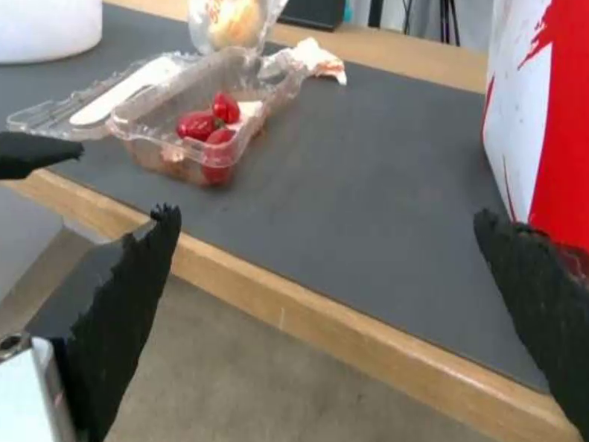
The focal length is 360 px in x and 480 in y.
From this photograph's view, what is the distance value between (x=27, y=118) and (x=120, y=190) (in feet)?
0.415

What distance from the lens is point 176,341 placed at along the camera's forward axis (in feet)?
3.794

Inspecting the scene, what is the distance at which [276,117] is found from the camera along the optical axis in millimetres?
368

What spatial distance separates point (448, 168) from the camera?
0.328 m

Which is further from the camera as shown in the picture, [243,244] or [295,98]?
[295,98]

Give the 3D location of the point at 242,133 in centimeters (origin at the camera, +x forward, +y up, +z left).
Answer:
(28.3, 5.1, 4.0)

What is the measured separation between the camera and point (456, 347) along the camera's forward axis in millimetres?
183

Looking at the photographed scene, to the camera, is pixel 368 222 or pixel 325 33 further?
pixel 325 33

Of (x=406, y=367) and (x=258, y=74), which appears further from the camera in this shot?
(x=258, y=74)

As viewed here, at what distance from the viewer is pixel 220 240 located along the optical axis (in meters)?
0.232

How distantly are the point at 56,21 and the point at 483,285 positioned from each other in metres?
0.481

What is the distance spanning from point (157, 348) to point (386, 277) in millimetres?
1064

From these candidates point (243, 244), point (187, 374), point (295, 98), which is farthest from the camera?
point (187, 374)

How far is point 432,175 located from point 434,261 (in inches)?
3.98

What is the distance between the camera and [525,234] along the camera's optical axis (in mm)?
103

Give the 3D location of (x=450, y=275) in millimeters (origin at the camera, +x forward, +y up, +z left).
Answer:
(224, -25, -98)

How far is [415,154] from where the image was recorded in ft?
1.119

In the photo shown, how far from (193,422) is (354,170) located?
33.80 inches

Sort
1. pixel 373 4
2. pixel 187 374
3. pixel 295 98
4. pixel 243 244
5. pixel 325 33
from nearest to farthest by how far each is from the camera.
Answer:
1. pixel 243 244
2. pixel 295 98
3. pixel 325 33
4. pixel 187 374
5. pixel 373 4

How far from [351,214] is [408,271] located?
0.183ft

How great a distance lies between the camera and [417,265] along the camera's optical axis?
228 millimetres

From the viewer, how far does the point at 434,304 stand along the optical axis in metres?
0.205

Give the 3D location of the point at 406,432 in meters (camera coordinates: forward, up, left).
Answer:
(1.008, -0.445, -0.317)
